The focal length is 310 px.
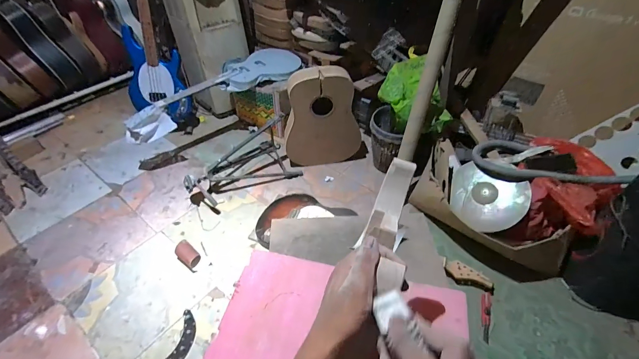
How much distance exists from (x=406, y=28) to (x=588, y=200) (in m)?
1.05

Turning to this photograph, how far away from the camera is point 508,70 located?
1.45 metres

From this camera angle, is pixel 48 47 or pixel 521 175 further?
pixel 48 47

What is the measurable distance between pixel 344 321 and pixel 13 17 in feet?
7.63

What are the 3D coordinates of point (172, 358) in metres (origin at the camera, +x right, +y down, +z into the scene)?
(-0.473, 0.575, 1.000)

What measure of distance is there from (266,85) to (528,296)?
147.9cm

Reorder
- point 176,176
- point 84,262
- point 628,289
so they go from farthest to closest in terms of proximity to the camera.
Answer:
point 176,176, point 84,262, point 628,289

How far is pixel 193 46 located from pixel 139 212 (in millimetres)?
885

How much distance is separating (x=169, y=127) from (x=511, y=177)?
4.845 feet

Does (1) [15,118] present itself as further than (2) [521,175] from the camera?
Yes

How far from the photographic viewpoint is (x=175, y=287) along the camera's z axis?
46.02 inches

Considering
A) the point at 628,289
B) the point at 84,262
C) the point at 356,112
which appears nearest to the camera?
the point at 628,289

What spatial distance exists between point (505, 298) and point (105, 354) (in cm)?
140.0

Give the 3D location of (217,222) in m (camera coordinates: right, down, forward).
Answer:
(-0.453, 0.192, 1.387)

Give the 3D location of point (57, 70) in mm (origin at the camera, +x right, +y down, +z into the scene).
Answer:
(-1565, -648, 1856)

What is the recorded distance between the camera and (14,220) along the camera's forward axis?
1.40 meters

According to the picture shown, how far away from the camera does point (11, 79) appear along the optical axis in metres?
1.69

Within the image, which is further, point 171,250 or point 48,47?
point 48,47

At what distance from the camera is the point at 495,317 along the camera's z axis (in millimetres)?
1113

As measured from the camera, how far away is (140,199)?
1483 mm

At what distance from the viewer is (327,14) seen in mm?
1570

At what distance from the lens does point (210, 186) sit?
4.842 feet

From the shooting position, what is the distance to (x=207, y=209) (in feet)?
4.69
